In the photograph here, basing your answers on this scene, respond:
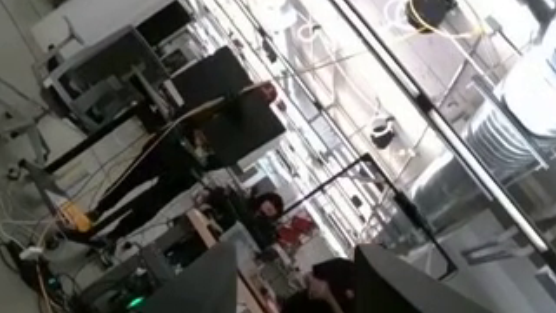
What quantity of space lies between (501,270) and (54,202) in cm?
410.3

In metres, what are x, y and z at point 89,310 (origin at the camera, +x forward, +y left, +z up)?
(2.899, 0.991, -0.807)

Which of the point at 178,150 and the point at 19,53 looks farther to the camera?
the point at 19,53

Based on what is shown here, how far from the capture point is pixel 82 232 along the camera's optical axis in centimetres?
330.1

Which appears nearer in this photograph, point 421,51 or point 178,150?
point 178,150

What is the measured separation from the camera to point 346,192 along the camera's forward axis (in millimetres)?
5205

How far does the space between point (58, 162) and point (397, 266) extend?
11.942 ft

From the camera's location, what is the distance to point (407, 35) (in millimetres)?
4980

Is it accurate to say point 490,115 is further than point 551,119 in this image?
Yes

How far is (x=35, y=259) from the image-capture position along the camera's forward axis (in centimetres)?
283.4

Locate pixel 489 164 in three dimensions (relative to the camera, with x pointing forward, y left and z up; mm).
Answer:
(4251, -1538, -59)

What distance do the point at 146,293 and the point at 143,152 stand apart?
2.999 ft

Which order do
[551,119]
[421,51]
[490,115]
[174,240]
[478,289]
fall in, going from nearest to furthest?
[174,240] → [551,119] → [490,115] → [421,51] → [478,289]

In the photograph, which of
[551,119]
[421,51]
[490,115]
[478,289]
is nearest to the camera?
[551,119]

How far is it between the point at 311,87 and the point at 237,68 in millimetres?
2135

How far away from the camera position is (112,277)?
298.9 centimetres

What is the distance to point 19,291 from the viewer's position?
261.9 centimetres

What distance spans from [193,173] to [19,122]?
4.793 feet

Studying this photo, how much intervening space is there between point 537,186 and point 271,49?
2.62 metres

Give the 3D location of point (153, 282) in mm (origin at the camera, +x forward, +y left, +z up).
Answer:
(2847, 636, -643)

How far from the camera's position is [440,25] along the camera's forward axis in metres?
4.42

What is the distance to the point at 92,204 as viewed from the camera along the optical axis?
135.39 inches

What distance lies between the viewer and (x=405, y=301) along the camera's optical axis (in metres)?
0.08
